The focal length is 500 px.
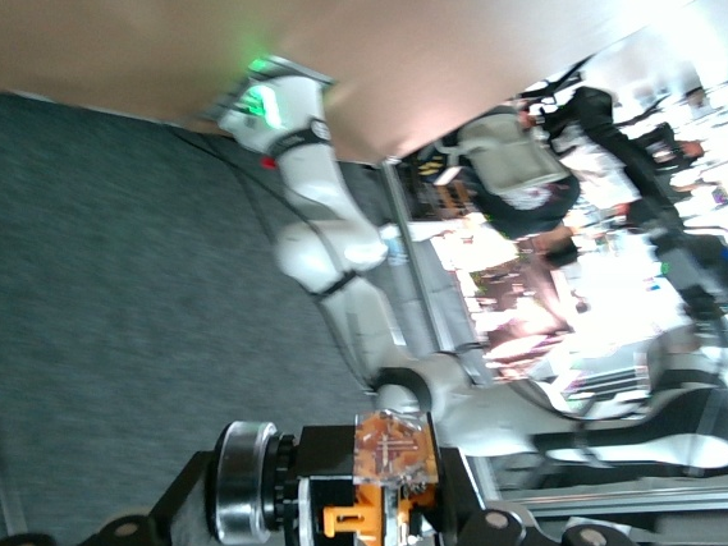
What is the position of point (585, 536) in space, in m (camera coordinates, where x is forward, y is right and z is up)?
(0.102, 0.046, -0.055)

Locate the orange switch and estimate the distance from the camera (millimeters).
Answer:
[388,491], 133 millimeters

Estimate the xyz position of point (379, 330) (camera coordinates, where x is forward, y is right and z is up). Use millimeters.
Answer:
(853, 26, -99)

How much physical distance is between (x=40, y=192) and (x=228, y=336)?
0.43 meters

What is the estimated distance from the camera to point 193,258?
1.02 metres

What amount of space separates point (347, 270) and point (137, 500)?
1.684ft

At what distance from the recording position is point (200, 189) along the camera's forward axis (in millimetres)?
1091

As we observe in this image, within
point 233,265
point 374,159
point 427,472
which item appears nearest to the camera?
point 427,472

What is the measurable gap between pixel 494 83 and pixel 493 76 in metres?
0.06

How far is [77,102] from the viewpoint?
0.86 m

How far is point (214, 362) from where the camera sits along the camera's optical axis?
99.1 cm

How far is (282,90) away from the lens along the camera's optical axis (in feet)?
3.16

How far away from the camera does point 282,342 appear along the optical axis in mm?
1161

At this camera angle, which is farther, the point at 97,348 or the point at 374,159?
the point at 374,159

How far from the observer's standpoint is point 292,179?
3.116ft

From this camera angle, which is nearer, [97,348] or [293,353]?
[97,348]

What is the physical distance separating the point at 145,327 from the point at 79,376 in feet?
0.47

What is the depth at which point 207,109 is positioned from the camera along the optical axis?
3.332 feet
